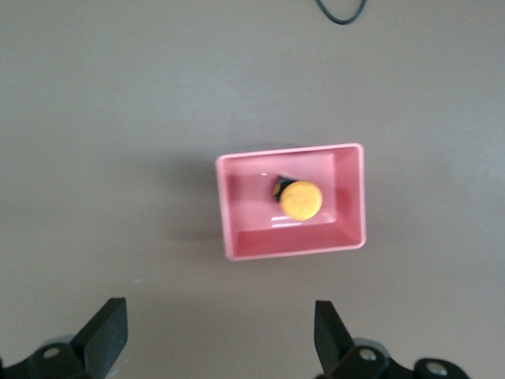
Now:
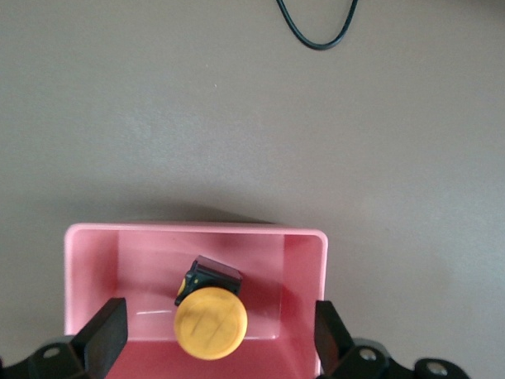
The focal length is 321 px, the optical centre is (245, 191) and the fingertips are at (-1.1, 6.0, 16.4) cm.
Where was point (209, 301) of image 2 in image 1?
[298, 187]
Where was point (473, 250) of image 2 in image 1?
[467, 151]
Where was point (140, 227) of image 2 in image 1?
[252, 154]
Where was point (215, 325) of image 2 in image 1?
[303, 200]
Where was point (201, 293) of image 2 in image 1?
[293, 184]
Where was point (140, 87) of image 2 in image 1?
[229, 70]
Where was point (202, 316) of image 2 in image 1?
[295, 196]
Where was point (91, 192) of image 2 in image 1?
[209, 142]
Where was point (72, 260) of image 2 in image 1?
[222, 176]
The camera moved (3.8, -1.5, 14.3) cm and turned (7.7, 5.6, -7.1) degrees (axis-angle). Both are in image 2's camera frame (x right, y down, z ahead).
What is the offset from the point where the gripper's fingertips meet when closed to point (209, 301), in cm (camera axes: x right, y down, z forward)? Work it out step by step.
Same point in image 1: (298, 187)
Lens distortion: small
Corrected for the turn = (298, 187) rotated by (-7.7, -5.6, 7.1) degrees = (264, 235)
Shift in y = 235 - 301 = -66 px
Pixels from centre = 235 - 191 = 44 px
Depth = (focal length × move down - pixels from centre × move ahead) / shift = (321 × (-1.5) - 44 × 14.3) / (-66) = (-481.5 - 629.2) / (-66) = -1110.7 / (-66) = 16.8 cm
Right of the camera = (x - centre x) × depth / focal length = (209 - 245) × 16.8 / 321 = -1.9 cm
Down from the camera = (y - centre y) × depth / focal length = (301 - 191) × 16.8 / 321 = 5.8 cm
Offset = (right, down, depth) - fingertips = (-1.9, 5.8, 16.8) - (-1.1, 6.0, 16.4) = (-0.8, -0.2, 0.4) cm
Is that point where the fingertips would close? yes
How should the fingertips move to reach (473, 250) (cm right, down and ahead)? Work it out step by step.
Same point in image 1: (467, 151)
Lens distortion: small
Corrected for the turn = (467, 151) rotated by (-7.7, -5.6, 7.1) degrees = (423, 219)
Shift in x = 423 - 473 = -50 px
Pixels from centre = 423 - 245 = 178 px
Depth = (focal length × move right - pixels from centre × move ahead) / shift = (321 × 3.8 - 178 × 14.3) / (-50) = (1219.8 - 2545.4) / (-50) = -1325.6 / (-50) = 26.5 cm
Right of the camera ≈ 19.1 cm
Down from the camera ≈ 4.9 cm
Offset = (right, down, depth) - fingertips = (19.1, 4.9, 26.5) - (-1.1, 6.0, 16.4) = (20.2, -1.1, 10.1) cm
Is that point where the fingertips would close? no
